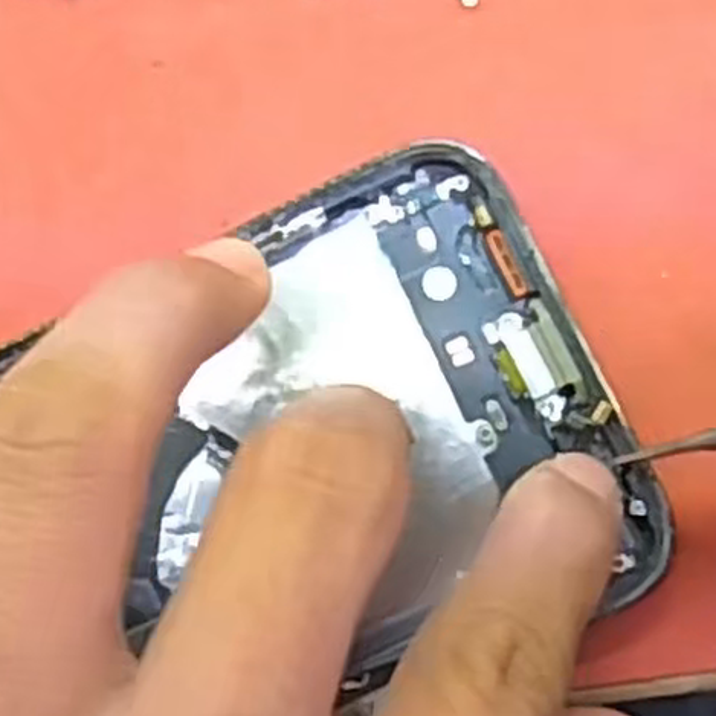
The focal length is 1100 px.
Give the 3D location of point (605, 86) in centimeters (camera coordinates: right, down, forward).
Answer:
(3.9, -4.3, 17.6)

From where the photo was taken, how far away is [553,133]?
0.174m

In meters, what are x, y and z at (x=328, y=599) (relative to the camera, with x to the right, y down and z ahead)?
(-0.003, 0.025, 0.111)

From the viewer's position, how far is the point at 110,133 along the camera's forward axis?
0.183 m

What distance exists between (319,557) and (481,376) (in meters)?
0.068

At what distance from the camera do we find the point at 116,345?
11.5cm

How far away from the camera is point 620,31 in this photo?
0.580 feet

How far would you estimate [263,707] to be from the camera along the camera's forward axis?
10.5 centimetres

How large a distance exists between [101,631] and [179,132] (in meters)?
0.096

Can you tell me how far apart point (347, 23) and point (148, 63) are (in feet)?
0.109

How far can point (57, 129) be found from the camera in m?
0.184

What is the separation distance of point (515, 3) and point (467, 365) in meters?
0.059

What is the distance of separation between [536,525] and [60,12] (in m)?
0.115

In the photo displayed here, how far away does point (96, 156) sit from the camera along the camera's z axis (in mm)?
183

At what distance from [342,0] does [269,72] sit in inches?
0.66

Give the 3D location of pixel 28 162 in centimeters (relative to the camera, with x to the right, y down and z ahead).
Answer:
(-5.5, -3.2, 18.3)

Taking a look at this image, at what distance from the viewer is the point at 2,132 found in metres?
0.183

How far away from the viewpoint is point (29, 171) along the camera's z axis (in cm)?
18.3
